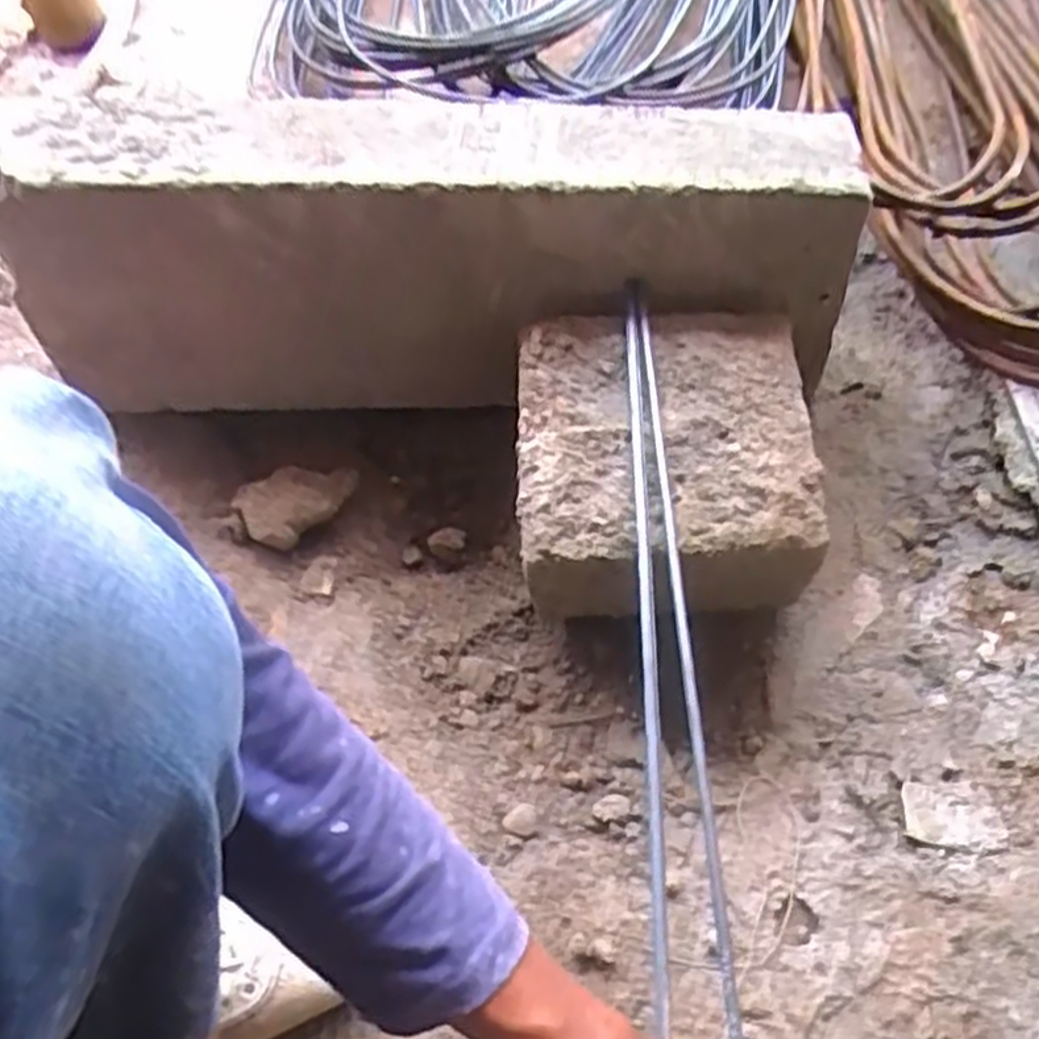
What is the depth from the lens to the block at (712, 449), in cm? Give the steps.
Opposite edges: (515, 466), (822, 466)
True size across the line of sight: about 22.2 cm
Size in pixels = 822 - 515 = 307 px
Focal length: about 910 px
Distance = focal length * true size / size in pixels = 910 * 22.2 / 307 = 65.8 cm
